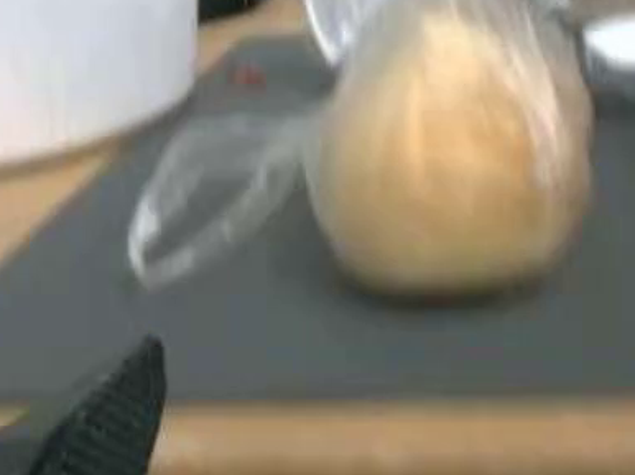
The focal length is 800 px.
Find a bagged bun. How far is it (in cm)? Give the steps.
Position in the image: (449, 153)
Edges: (333, 97), (585, 202)
Size in the image = sqrt((585 - 333)^2 + (202 - 97)^2) = 273 px
Actual size ≈ 7.5 cm
Distance = focal length * actual size / size in the image = 800 * 7.5 / 273 = 22.0 cm
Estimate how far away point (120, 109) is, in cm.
36.2
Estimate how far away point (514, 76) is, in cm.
21.0
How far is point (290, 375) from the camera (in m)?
0.199
